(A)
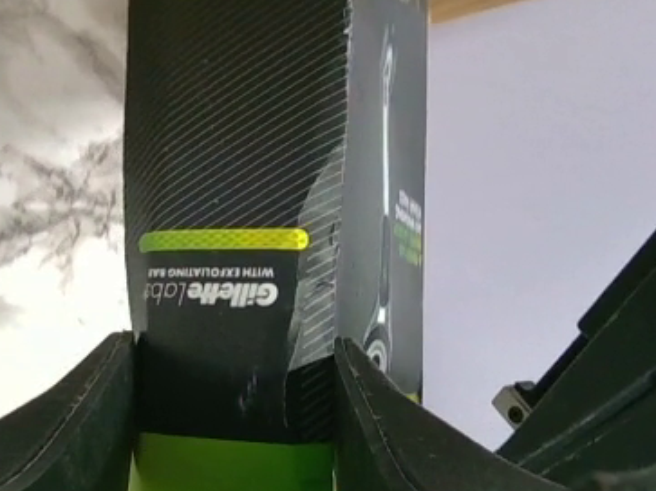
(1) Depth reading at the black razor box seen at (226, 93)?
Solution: Its depth is about 14 cm.
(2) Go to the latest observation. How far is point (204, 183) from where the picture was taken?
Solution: Approximately 14 cm.
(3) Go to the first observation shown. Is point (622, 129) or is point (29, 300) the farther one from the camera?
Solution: It's point (622, 129).
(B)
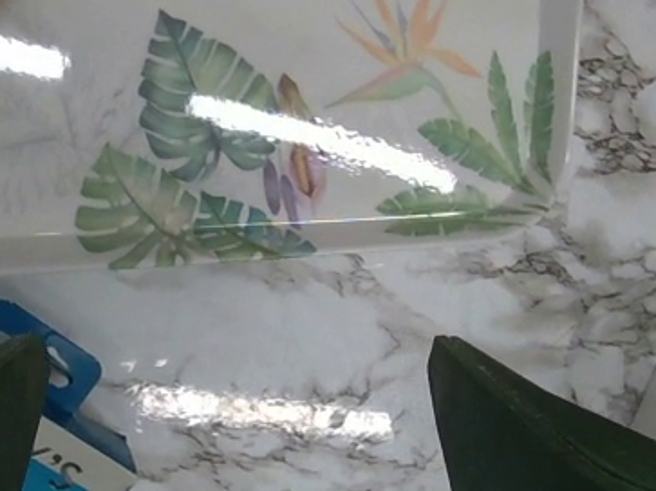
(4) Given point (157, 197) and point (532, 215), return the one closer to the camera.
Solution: Point (157, 197), by the look of it.
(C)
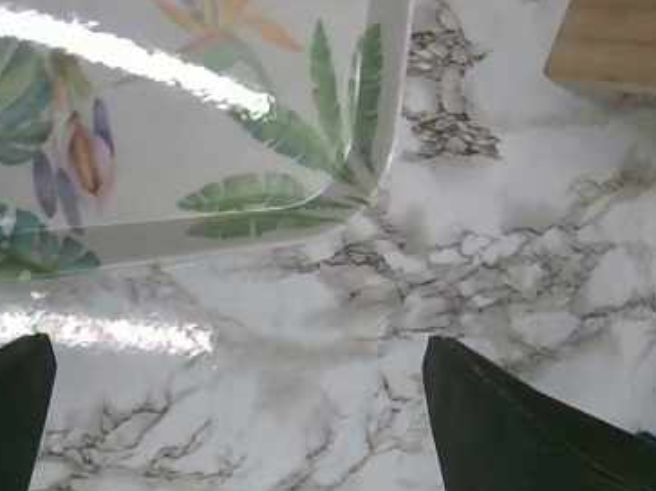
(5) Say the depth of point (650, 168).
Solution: Somewhere near 49 cm.
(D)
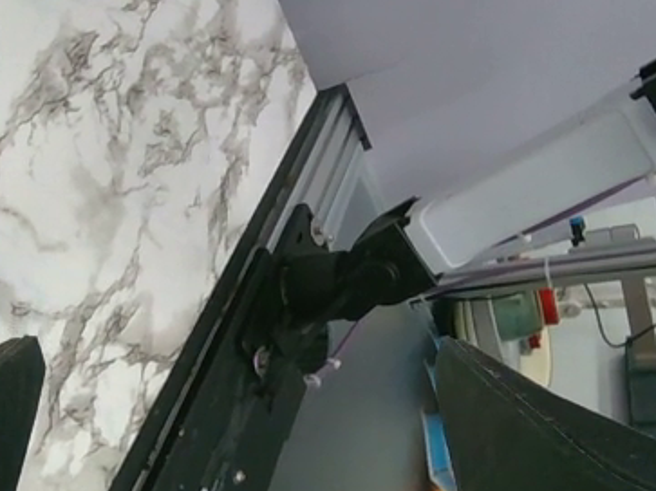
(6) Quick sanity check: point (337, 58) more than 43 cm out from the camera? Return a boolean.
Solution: true
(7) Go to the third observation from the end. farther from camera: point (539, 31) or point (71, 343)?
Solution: I think point (539, 31).
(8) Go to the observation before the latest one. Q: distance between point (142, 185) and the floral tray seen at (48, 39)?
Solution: I get 6 cm.
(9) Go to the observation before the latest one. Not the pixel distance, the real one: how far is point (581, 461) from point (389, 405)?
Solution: Just about 31 cm.
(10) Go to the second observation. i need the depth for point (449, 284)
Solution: That's 35 cm.
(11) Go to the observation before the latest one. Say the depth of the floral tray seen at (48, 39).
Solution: Roughly 22 cm.
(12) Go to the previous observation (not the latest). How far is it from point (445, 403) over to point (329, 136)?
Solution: Looks like 18 cm.
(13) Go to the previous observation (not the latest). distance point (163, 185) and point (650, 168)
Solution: Looks like 36 cm.
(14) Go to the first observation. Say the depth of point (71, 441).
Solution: 9 cm.
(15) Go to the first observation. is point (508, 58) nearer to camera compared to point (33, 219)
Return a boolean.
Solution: false
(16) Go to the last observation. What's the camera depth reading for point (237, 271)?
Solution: Somewhere near 60 cm.
